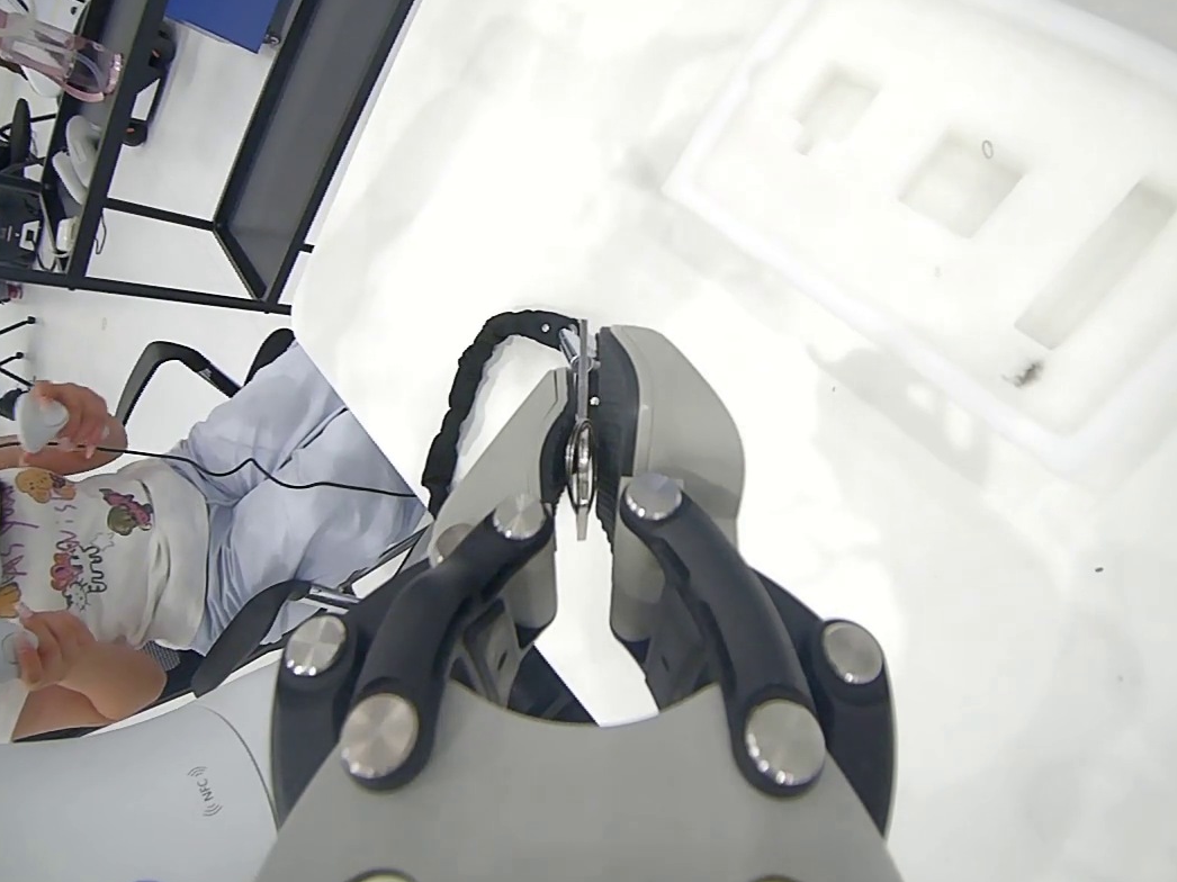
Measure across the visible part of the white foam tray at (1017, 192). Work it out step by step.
Real size ≈ 21.0 cm
Edges: (882, 346), (1110, 25)
Size in pixels = sqrt((1110 - 882)^2 + (346 - 25)^2) = 394 px
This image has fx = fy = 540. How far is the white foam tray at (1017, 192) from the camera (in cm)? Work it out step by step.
Depth = focal length * real size / size in pixels = 540 * 21.0 / 394 = 28.8 cm
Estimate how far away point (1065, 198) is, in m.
0.281
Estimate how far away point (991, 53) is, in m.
0.296
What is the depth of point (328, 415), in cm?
82.9
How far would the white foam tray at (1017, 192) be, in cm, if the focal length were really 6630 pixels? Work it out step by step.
Depth = focal length * real size / size in pixels = 6630 * 21.0 / 394 = 353.4 cm
